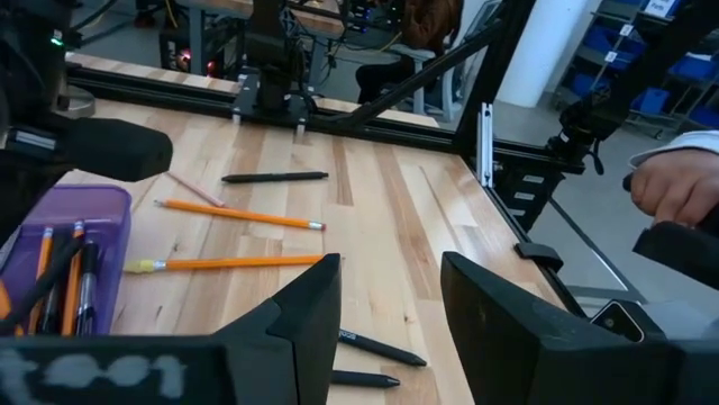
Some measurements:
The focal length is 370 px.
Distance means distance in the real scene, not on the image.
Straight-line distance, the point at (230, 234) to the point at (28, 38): 9.4 in.
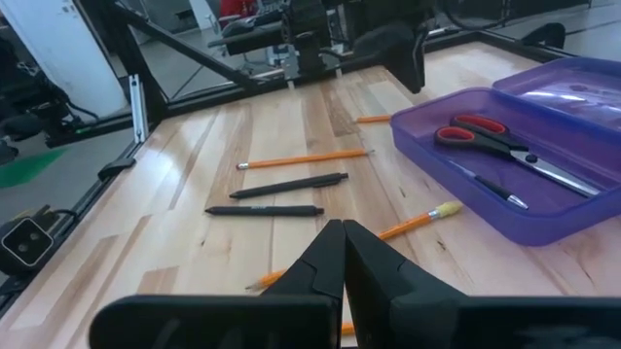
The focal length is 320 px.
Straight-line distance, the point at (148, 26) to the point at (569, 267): 29.6 in.
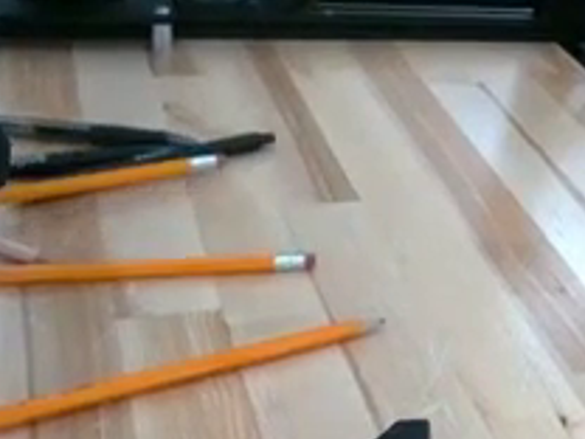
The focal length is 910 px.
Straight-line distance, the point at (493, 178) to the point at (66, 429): 11.3 in.
